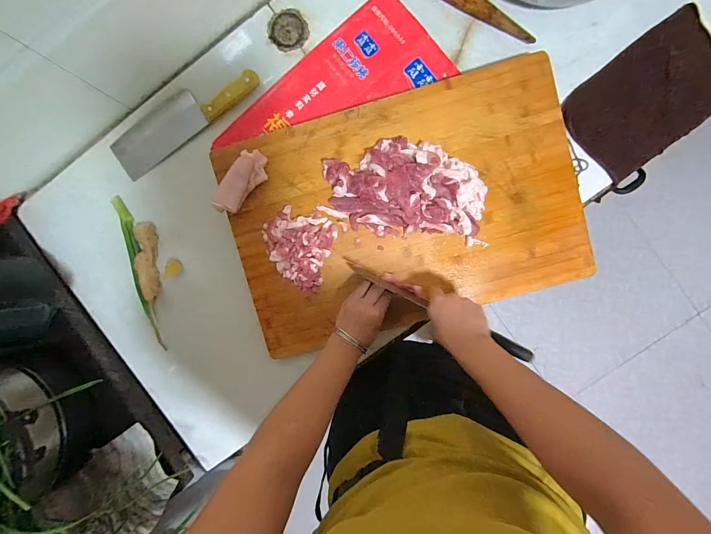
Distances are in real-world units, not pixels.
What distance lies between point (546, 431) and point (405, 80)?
21.46 inches

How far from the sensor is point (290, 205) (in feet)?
1.835

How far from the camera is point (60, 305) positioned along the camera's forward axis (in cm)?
57.7

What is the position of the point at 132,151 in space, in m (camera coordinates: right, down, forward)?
(-0.402, -0.208, 0.597)

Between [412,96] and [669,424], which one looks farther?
[669,424]

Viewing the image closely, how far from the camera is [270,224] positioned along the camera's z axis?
55.0cm

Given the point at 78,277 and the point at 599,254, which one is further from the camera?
the point at 599,254

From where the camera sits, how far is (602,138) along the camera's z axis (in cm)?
55.9

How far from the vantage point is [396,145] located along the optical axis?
0.525 m

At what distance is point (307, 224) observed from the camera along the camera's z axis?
1.787 feet

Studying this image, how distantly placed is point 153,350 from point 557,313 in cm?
131.7

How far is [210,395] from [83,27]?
23.66 inches

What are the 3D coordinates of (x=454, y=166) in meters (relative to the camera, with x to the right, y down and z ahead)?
(0.157, -0.159, 0.523)

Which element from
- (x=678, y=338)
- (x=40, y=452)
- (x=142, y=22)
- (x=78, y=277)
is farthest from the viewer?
(x=678, y=338)

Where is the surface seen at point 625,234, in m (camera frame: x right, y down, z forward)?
(1.015, -0.122, 1.244)

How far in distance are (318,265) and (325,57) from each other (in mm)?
358

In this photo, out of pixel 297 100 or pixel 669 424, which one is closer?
pixel 297 100

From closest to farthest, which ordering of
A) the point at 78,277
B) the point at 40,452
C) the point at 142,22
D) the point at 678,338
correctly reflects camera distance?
the point at 40,452 < the point at 142,22 < the point at 78,277 < the point at 678,338

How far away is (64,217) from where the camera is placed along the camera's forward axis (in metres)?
0.600

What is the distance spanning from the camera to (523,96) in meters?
0.527

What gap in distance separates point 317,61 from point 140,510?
79.5 cm

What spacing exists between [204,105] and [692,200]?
1.779 metres

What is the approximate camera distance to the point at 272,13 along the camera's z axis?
0.571 metres
